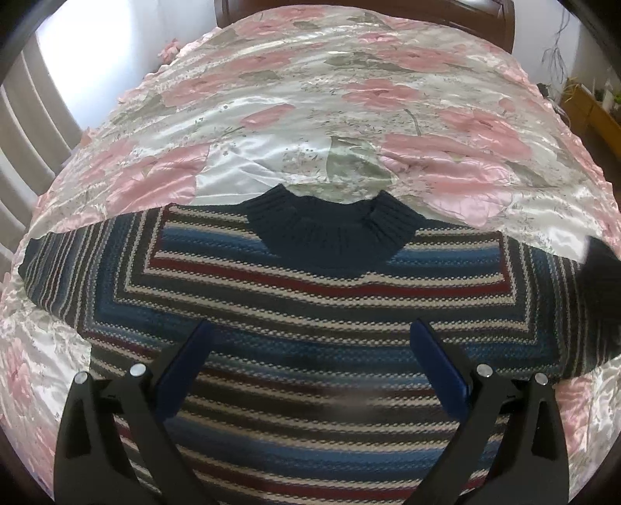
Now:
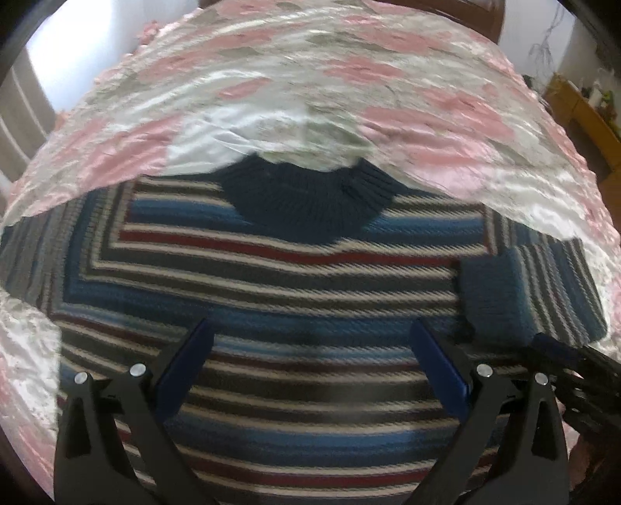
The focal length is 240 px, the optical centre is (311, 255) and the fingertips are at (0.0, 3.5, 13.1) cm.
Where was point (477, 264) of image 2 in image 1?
[494, 293]
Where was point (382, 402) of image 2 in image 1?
[393, 423]
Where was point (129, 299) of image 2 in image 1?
[158, 322]
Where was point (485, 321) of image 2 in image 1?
[499, 347]
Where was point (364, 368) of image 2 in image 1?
[379, 392]
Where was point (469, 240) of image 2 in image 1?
[486, 270]
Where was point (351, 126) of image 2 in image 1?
[372, 156]
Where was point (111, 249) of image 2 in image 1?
[142, 274]
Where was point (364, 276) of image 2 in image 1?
[383, 307]
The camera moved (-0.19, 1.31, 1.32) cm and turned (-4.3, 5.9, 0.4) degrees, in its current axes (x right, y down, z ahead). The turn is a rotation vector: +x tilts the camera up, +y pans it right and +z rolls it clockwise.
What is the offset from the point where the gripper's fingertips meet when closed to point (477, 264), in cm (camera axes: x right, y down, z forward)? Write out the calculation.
Match in image 1: (494, 293)
Lens distortion: too large to triangulate
Depth ≈ 19.7 cm
Right of the camera ≈ 16.5 cm
Down from the camera ≈ 0.9 cm
Offset = (right, down, depth) − fingertips = (16.5, 0.9, 19.7) − (0.0, 3.5, 13.1) = (16.5, -2.6, 6.6) cm
Is that point where the fingertips would close? no
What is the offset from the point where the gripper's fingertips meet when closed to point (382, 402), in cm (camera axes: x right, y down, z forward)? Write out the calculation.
Match in image 1: (393, 423)
Lens distortion: too large to triangulate
Depth ≈ 15.1 cm
Right of the camera ≈ 5.3 cm
Down from the camera ≈ 11.1 cm
Offset = (right, down, depth) − fingertips = (5.3, 11.1, 15.1) − (0.0, 3.5, 13.1) = (5.3, 7.6, 2.0) cm
Is that point where the fingertips would close? no
